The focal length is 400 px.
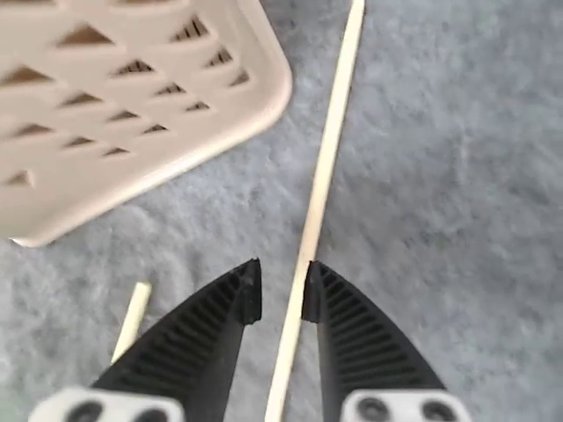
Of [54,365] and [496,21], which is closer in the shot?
[496,21]

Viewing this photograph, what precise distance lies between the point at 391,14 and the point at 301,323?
0.117 m

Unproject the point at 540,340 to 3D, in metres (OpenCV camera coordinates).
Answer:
(0.080, 0.041, 0.127)

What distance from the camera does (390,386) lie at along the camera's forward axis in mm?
81

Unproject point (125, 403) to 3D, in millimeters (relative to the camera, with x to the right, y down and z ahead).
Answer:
(-30, 35, 72)

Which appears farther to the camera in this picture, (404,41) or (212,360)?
(404,41)

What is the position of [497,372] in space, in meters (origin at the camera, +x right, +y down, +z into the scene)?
(0.067, 0.052, 0.129)

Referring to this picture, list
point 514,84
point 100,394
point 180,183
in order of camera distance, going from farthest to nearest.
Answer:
point 180,183 > point 514,84 > point 100,394

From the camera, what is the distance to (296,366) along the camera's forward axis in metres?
0.145

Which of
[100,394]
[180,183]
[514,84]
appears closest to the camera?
[100,394]

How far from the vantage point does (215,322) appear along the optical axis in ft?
0.327

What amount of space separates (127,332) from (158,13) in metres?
0.122

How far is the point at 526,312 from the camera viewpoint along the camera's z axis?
0.128 metres

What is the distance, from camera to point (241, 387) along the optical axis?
150mm

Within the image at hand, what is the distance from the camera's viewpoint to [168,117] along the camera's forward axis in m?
0.127

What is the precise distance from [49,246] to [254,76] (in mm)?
118

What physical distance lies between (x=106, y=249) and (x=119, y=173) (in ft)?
0.120

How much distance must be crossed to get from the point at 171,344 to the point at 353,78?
0.109 metres

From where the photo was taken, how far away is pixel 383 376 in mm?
84

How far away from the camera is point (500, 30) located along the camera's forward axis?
0.135 m

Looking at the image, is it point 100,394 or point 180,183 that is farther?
point 180,183

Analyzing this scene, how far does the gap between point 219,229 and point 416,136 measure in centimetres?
8.1

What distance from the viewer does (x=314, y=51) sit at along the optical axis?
0.150 metres
